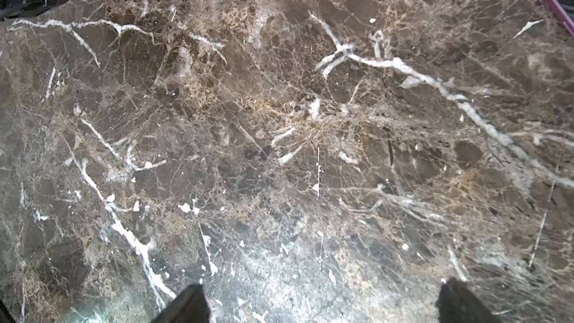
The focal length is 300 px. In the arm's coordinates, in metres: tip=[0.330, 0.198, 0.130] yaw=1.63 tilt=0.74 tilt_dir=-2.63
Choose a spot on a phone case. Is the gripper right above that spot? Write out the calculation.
Phone case: at (551, 1)
Spot straight below the gripper: (386, 241)
Error right in the image: about 0.107 m
Error up in the image: about 0.137 m
Image right, in the arm's axes = (cos(yaw), sin(yaw)) = (cos(1.63), sin(1.63)) = (-0.059, 0.998)
Image up, in the arm's axes = (-sin(yaw), cos(yaw)) = (-0.998, -0.059)
Move = error right * image right + error up * image up = 0.107 * (-0.059, 0.998) + 0.137 * (-0.998, -0.059) = (-0.143, 0.099) m
Goal = tip + move = (0.330, 0.198) + (-0.143, 0.099) = (0.187, 0.297) m
Length of the move = sqrt((-0.143)^2 + 0.099^2) = 0.174 m
Lined up (within 0.02 m)? 0.174 >= 0.02, so no
